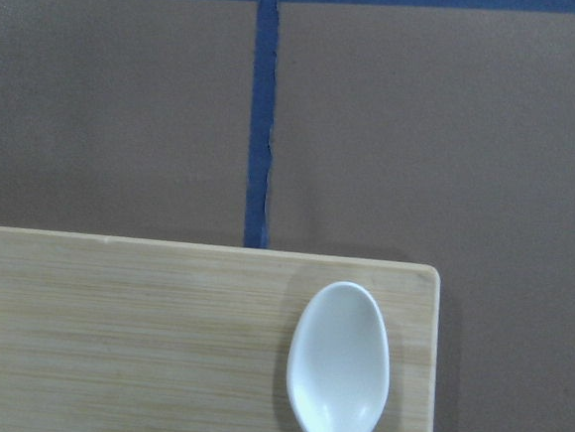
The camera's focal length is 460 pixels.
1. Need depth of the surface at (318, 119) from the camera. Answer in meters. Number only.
0.188
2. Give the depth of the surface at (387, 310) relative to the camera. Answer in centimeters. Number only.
16.4
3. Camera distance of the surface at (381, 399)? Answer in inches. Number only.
5.9
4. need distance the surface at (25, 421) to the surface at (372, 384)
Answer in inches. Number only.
4.8
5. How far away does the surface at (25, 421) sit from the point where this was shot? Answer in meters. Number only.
0.158
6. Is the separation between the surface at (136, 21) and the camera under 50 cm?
yes
